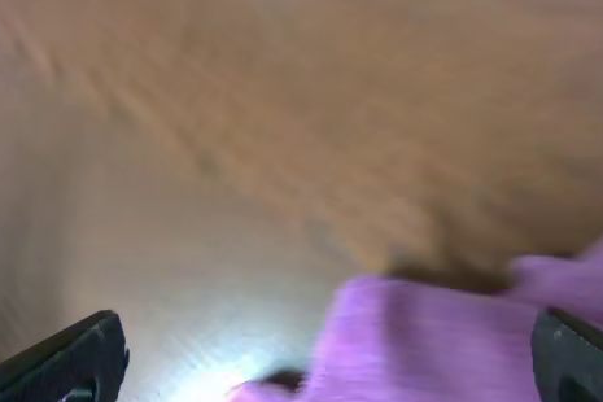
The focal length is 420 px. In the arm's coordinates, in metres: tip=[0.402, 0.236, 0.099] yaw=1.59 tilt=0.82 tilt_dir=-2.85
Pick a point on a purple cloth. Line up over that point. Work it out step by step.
Purple cloth: at (422, 353)
Where the gripper would land: (378, 342)
Offset right in the image ≈ 0.017 m
Offset up in the image ≈ -0.003 m
Image right, in the arm's axes = (cos(yaw), sin(yaw)) = (cos(1.59), sin(1.59)) = (-0.019, 1.000)
Image up, in the arm's axes = (-sin(yaw), cos(yaw)) = (-1.000, -0.019)
Move = offset right · image right + offset up · image up = 0.017 · (-0.019, 1.000) + (-0.003) · (-1.000, -0.019) = (0.003, 0.017) m
Target = tip + move = (0.402, 0.236) + (0.003, 0.017) = (0.405, 0.253) m
Distance to move = √(0.003² + 0.017²) = 0.017 m
Already lined up (within 0.02 m)? 0.017 < 0.02, so yes
